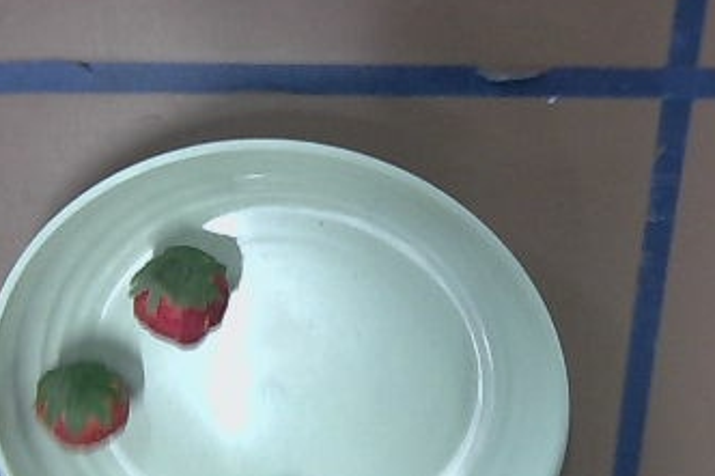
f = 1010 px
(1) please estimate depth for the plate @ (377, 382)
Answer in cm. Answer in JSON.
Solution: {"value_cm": 35.8}
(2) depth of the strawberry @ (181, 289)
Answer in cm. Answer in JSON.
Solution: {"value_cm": 31.5}
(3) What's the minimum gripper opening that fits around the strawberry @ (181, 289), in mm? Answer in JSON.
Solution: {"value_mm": 30}
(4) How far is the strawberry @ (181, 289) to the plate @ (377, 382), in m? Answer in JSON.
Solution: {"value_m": 0.082}
